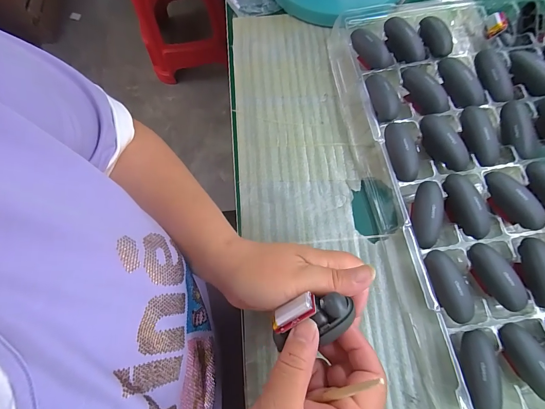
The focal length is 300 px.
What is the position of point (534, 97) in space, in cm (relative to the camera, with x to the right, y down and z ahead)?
(29.2, -11.9, 33.8)

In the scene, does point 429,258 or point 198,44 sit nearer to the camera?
point 429,258

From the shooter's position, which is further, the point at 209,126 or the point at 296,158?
the point at 209,126

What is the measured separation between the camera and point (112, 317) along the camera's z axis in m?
0.185

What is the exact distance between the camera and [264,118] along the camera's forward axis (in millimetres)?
376

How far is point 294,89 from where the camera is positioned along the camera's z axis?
0.387 metres

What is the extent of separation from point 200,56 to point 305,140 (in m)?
0.961

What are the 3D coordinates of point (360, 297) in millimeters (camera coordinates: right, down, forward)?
(72, 76, 247)

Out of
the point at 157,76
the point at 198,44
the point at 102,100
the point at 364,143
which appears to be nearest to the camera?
the point at 102,100

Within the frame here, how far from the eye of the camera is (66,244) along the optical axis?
0.564 feet

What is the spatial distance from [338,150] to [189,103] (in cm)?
111.7

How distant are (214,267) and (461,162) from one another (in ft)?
0.896

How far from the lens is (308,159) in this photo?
35.8 cm

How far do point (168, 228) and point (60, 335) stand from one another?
0.357 ft

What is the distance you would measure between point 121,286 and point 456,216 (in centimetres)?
30.9

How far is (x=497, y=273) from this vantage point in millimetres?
273

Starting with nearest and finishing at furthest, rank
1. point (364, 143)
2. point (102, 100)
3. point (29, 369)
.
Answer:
point (29, 369), point (102, 100), point (364, 143)

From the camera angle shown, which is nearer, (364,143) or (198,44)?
(364,143)

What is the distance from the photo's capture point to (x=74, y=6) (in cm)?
139.9

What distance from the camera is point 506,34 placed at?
36.1cm

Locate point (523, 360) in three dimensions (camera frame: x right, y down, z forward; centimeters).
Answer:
(21.2, 13.2, 25.7)

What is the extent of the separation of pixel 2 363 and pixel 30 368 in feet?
0.038

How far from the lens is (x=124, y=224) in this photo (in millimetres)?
210
